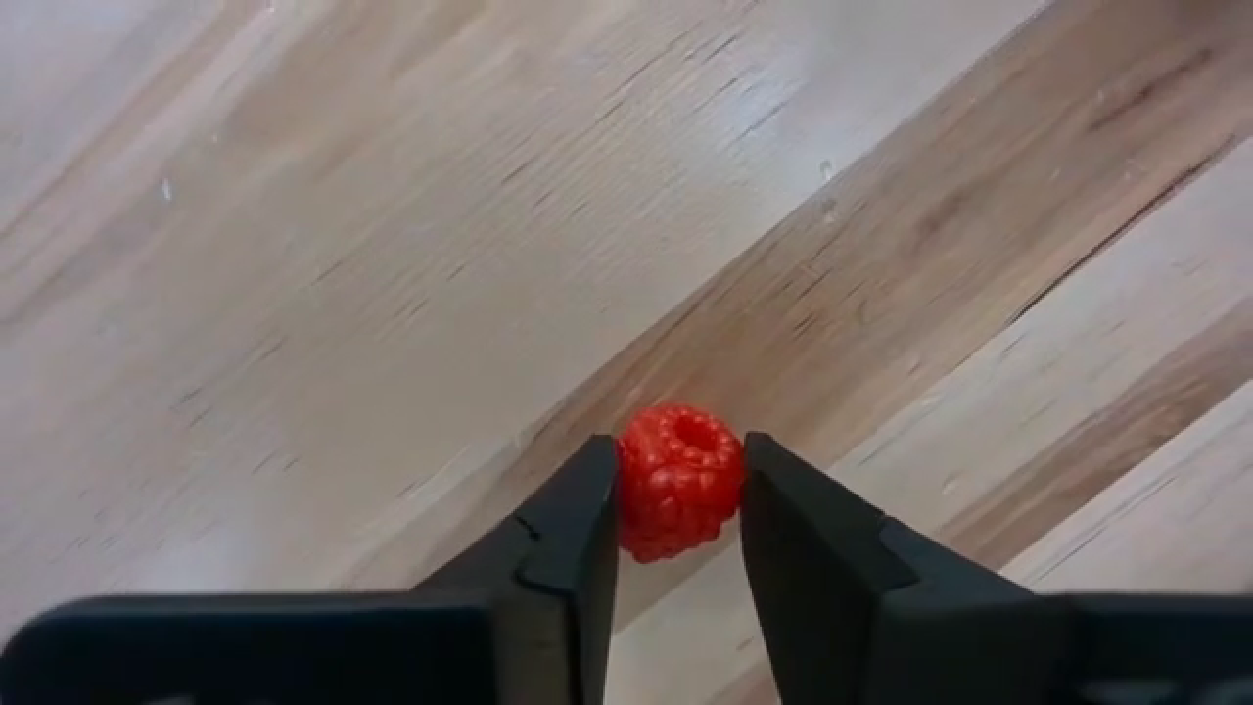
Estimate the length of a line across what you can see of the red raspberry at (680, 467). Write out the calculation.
Actual span ≈ 2.5 cm
Endpoints: (679, 403), (682, 552)
Apparent span = √((682 − 679)² + (552 − 403)²) = 149 px
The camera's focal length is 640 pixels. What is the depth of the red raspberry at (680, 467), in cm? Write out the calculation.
Distance from the camera = focal length × actual span ÷ apparent span = 640 × 2.5 ÷ 149 = 10.7 cm
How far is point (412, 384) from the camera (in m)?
0.12
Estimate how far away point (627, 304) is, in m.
0.12
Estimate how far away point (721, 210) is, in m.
0.11
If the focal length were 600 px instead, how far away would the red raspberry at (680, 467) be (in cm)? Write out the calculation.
Distance from the camera = focal length × actual span ÷ apparent span = 600 × 2.5 ÷ 149 = 10.1 cm
